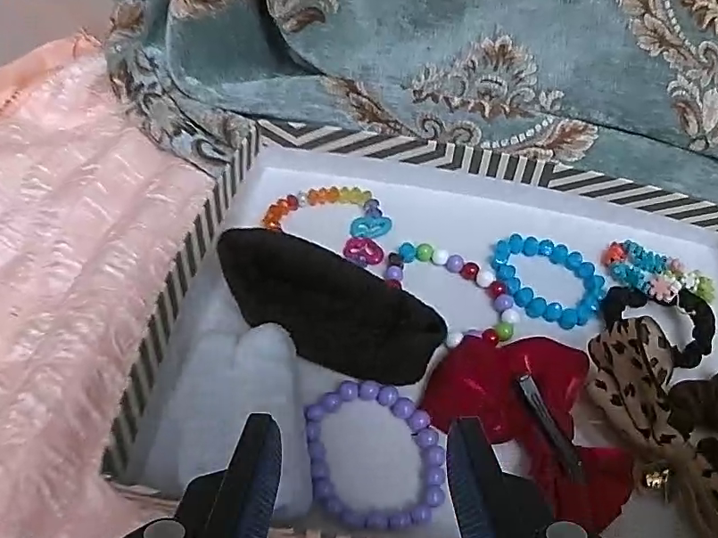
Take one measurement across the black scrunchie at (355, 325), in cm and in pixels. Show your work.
Actual span ~ 10.6 cm
Edge pixels: (218, 252), (428, 362)
Span in the image = sqrt((428 - 218)**2 + (362 - 252)**2) = 237 px
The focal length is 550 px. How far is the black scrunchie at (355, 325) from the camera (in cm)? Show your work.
Distance from the camera = focal length * actual span / span in the image = 550 * 10.6 / 237 = 24.6 cm
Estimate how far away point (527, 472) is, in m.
0.23
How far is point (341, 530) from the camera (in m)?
0.21
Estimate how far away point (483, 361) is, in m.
0.24
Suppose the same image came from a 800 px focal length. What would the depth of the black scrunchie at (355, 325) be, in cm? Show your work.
Distance from the camera = focal length * actual span / span in the image = 800 * 10.6 / 237 = 35.8 cm
